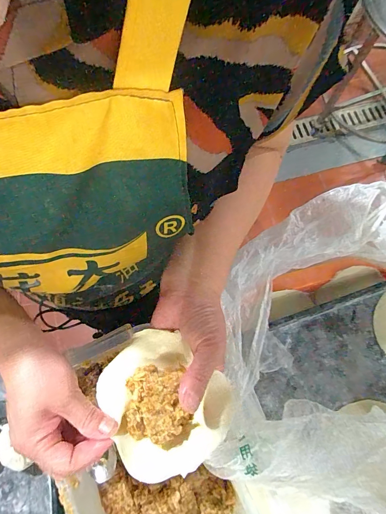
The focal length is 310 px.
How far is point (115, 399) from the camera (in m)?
0.249
